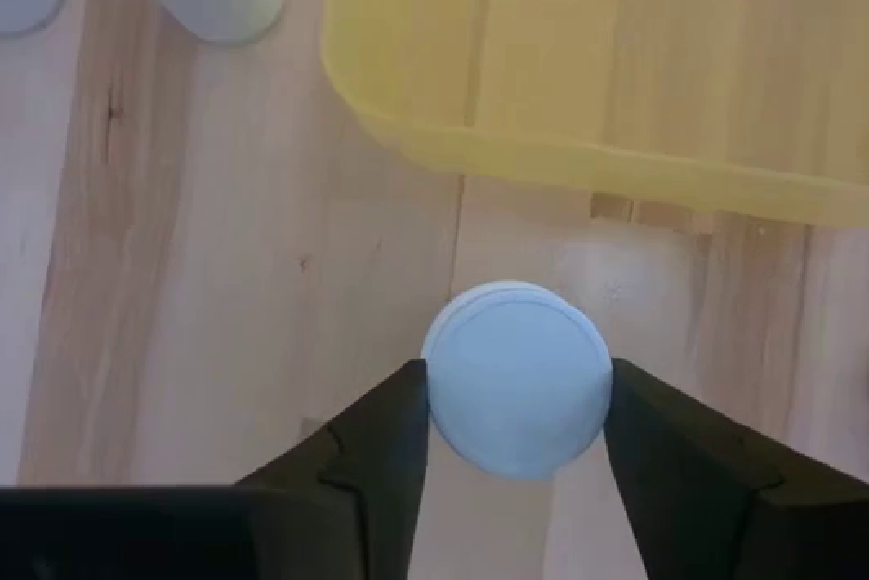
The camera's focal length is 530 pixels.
### To narrow the gripper's gap from the yellow basket at (690, 98), is a move to the left or to the right needed?
Right.

### To bring the white bottle at (237, 18) to the yellow basket at (690, 98), is the motion to the right or to the left in the image?
Right.

### Would 5 cm of travel straight ahead put the fingertips short of the yellow basket at (690, 98)? (Y/N)
Y.

### up or down in the image to move the gripper toward the yellow basket at (690, 98)?
Up.

